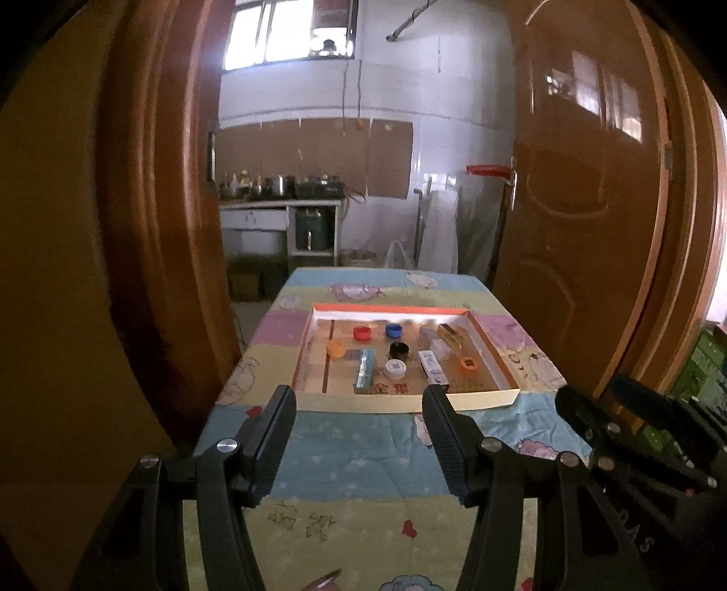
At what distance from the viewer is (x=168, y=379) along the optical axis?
0.253 meters

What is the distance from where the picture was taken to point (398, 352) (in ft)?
1.355

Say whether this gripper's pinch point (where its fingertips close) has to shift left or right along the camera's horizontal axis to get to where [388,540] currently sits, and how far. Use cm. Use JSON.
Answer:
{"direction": "right", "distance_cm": 2.4}

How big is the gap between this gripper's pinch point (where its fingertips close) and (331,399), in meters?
0.192

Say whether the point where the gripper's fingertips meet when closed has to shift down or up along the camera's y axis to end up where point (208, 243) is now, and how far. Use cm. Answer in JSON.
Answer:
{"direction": "up", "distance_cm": 12.5}

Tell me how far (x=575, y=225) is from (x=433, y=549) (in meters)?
0.866

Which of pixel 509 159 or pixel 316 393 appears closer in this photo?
pixel 316 393

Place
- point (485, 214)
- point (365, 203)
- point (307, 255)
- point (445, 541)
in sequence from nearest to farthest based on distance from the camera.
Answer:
1. point (445, 541)
2. point (485, 214)
3. point (307, 255)
4. point (365, 203)

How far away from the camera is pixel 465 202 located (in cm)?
179.5

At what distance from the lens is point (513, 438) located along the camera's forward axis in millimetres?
282

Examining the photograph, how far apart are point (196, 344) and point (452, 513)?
0.338m

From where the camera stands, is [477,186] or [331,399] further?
[477,186]

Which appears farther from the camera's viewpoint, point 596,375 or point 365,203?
point 365,203

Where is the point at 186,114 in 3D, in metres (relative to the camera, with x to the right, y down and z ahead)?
(-0.183, -0.213, 0.191)

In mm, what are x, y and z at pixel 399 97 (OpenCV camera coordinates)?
(305, -1739, 1683)

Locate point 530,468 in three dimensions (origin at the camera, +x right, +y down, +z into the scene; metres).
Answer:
(0.052, 0.047, 0.065)

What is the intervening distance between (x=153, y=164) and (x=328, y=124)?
2.115m

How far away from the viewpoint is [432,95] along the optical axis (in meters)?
1.662

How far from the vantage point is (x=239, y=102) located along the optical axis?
5.403 feet

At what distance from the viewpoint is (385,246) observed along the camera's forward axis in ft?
7.309

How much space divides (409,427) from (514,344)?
297 mm

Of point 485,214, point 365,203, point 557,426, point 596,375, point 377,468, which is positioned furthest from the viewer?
point 365,203

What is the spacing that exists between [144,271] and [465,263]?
1806mm

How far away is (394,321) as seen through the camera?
514 millimetres

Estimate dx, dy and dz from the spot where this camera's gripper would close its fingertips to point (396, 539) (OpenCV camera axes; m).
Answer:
(0.032, 0.161, 0.057)

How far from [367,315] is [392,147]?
1.927 m

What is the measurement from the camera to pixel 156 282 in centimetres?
22.2
